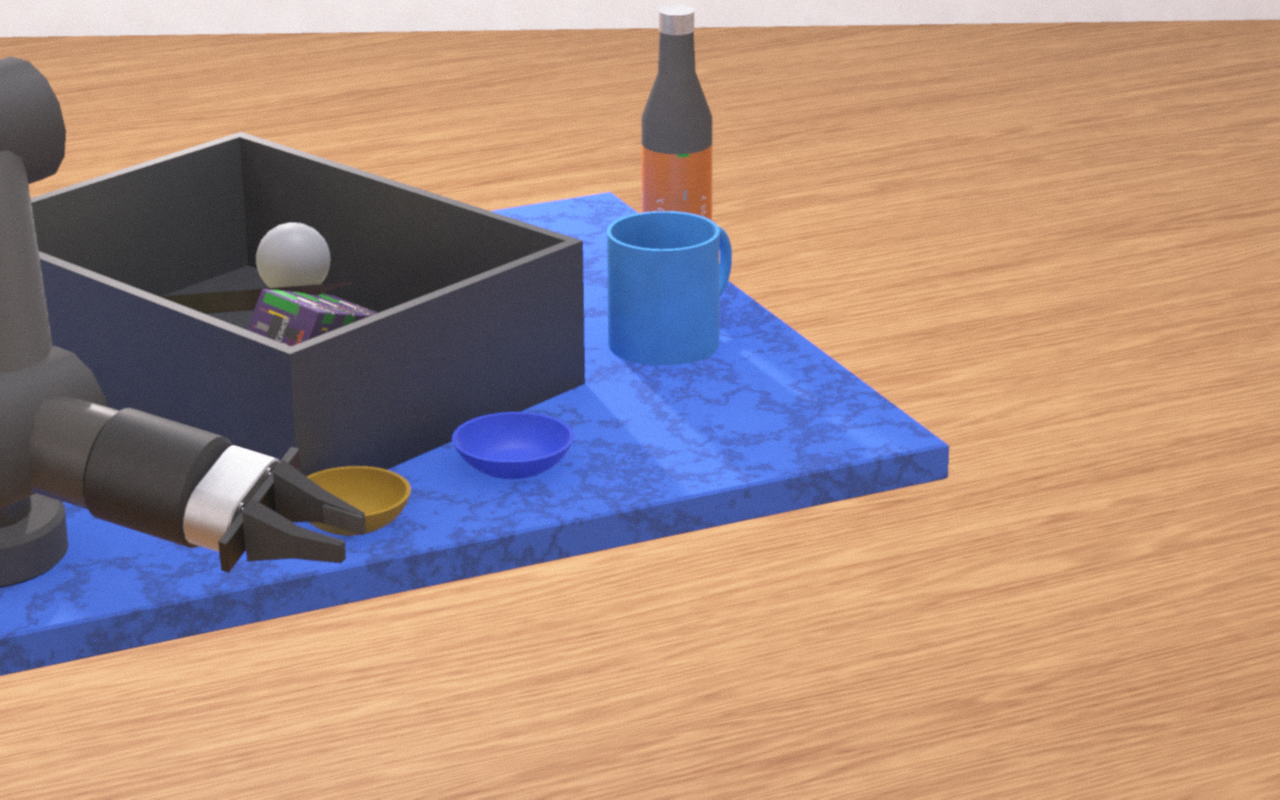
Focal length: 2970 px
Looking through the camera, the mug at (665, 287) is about 234 cm away.
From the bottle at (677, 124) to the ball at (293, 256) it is 38 cm.
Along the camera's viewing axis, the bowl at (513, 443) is 221 cm out.
